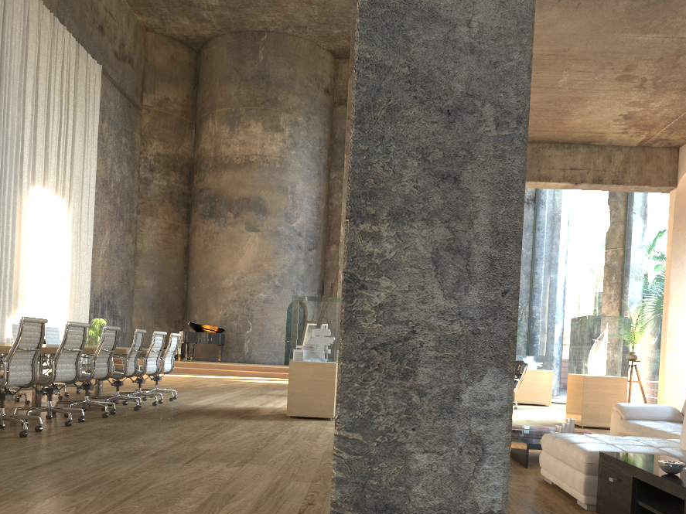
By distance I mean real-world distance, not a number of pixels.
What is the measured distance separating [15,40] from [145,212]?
8.90m

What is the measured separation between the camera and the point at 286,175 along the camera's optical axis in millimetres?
23843

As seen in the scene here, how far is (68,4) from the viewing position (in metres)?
18.6

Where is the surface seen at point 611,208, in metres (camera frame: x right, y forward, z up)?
(5.34, 13.93, 0.94)

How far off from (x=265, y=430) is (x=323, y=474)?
250 centimetres

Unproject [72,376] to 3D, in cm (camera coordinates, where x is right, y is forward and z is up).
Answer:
(-276, 680, -121)

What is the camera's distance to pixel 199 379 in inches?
658

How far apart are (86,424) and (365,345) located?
18.9ft

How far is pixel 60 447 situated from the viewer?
5.10 metres

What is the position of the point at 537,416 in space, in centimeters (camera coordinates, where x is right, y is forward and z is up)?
(314, 1078, -256)

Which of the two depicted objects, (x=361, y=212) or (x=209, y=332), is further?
(x=209, y=332)

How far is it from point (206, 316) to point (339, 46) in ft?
34.6

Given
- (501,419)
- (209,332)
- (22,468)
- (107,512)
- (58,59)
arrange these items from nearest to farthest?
(501,419), (107,512), (22,468), (58,59), (209,332)

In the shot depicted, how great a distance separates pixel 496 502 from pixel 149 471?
3.26m

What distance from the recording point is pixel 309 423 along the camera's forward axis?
310 inches

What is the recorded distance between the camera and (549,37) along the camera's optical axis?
6655mm

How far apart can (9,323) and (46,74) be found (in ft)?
20.2

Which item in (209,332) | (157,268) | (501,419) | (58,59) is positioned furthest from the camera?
(157,268)

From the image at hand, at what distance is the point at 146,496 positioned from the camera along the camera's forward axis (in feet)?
11.8

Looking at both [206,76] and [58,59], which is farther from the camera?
[206,76]

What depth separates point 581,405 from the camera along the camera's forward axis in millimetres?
9143

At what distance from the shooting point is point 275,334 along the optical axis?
23.0 m

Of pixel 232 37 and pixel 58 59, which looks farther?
pixel 232 37
